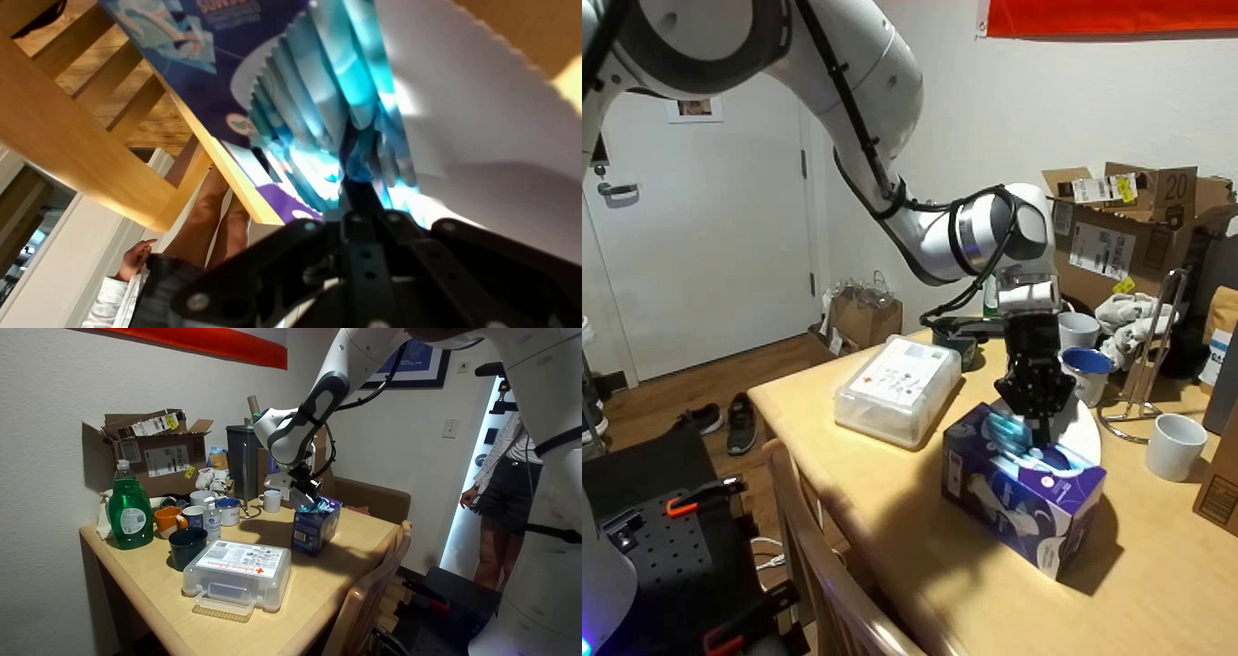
Query: Where along the depth axis is the crumpled blue packet at (360, 165), counting from the camera?
Result: The crumpled blue packet at (360, 165) sits about 158 mm away.
Query: What's the straight distance from the crumpled blue packet at (360, 165) over to the surface at (88, 161)?
Result: 298 mm
Query: In terms of distance to the camera, which is greater: the surface at (332, 217) or the surface at (188, 117)?
Result: The more distant is the surface at (188, 117).
Query: The surface at (362, 299) to the surface at (140, 100), how far?
Result: I'd say 378 mm.
Query: Work out which of the surface at (88, 161) and the surface at (362, 299) is closer to the camera.
Result: The surface at (362, 299), I think.
